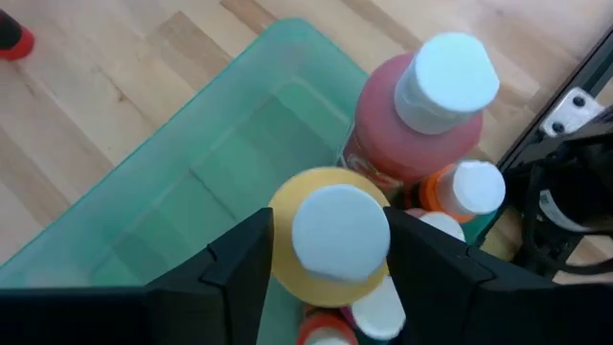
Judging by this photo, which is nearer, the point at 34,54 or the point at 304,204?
the point at 304,204

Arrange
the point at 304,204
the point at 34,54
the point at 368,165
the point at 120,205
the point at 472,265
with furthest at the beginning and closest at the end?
the point at 34,54, the point at 120,205, the point at 368,165, the point at 304,204, the point at 472,265

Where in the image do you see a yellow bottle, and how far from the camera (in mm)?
(330, 241), 85 mm

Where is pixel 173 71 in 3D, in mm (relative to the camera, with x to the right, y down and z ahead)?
(-115, -87, 272)

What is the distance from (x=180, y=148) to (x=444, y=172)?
0.201 m

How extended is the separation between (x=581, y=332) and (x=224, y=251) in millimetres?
63

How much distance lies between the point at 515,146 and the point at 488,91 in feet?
0.621

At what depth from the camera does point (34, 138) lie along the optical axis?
10.10 inches

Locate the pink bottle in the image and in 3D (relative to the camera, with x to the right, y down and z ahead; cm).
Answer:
(421, 106), at (3.7, -2.0, 9.9)

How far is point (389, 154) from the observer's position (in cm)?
12.1

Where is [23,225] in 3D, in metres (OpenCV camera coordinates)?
(-0.220, 0.044, 0.242)

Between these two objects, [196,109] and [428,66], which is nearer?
[428,66]

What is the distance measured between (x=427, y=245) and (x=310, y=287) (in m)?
0.042

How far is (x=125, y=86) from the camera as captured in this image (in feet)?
0.879

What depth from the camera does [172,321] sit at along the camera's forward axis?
4.0 cm

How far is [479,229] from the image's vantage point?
0.231 meters

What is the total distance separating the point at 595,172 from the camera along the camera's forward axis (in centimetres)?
16.6

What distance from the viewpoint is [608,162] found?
13.8 centimetres

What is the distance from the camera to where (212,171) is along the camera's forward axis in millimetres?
255
